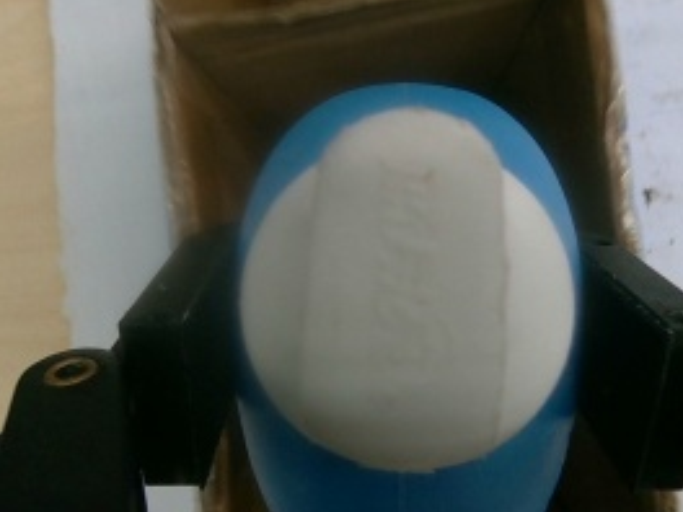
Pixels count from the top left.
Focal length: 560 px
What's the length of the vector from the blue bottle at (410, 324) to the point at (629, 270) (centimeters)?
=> about 4.1 centimeters
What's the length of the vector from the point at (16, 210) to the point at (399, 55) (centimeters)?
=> about 27.1 centimeters
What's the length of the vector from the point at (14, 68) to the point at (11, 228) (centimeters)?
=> about 9.7 centimeters
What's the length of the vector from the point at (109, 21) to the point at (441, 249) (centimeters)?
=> about 31.5 centimeters
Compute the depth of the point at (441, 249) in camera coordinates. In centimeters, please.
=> about 6.7 centimeters
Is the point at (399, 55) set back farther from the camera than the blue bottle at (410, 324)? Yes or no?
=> yes
